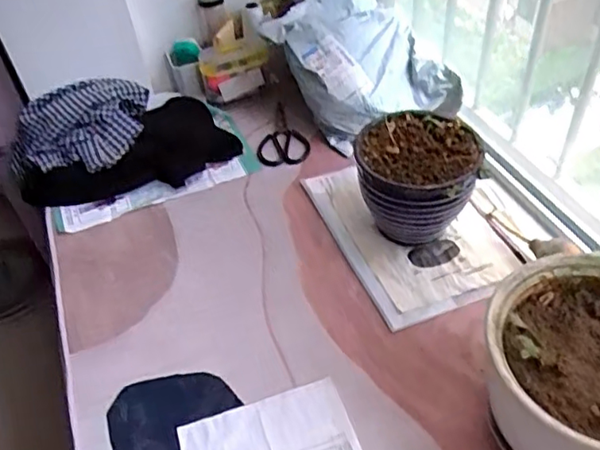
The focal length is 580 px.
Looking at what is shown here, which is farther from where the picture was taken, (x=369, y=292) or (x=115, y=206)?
(x=115, y=206)

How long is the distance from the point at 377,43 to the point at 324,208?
1.158ft

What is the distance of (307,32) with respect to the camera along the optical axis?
3.627 feet

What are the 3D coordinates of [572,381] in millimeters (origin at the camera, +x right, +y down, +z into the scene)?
(272, 156, 584)

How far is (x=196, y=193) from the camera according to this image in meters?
1.043

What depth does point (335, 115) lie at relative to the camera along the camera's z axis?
107.1 centimetres

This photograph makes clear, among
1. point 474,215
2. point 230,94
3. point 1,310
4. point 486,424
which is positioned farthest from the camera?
point 1,310

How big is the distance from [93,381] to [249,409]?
0.713 feet

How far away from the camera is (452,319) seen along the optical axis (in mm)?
817

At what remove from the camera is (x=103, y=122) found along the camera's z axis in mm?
1088

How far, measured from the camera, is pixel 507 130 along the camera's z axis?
44.17 inches

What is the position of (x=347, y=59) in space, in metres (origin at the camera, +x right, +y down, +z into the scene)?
(0.092, -0.319, 1.115)

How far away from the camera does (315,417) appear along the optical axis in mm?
731

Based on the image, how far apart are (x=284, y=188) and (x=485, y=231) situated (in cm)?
35.0

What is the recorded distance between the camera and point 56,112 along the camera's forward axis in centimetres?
112.9

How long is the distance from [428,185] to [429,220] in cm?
7.8

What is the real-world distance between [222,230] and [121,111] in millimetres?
336

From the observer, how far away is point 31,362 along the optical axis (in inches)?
72.91

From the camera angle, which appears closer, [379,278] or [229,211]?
[379,278]

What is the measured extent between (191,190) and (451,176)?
0.470 metres

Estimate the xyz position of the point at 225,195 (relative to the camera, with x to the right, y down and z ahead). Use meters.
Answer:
(-0.134, -0.052, 1.033)

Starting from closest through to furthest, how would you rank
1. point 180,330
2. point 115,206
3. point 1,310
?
point 180,330 → point 115,206 → point 1,310

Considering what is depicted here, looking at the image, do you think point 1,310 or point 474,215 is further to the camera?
point 1,310
